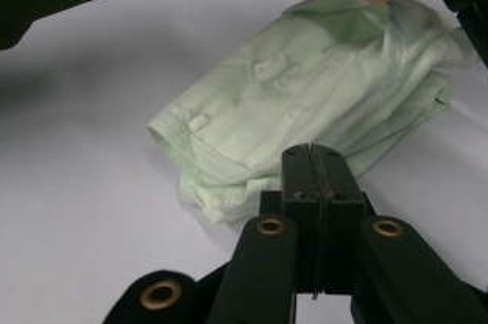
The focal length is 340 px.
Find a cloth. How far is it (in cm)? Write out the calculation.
Pixel: (306, 92)
Endpoints: (184, 202), (429, 9)
Apparent span = √((429 - 184)² + (202 - 9)²) = 312 px
Actual span ≈ 14.0 cm
Distance = focal length · actual span / apparent span = 340 · 14.0 / 312 = 15.3 cm
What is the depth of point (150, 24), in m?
0.244
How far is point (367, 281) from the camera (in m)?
0.067
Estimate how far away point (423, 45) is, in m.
0.139
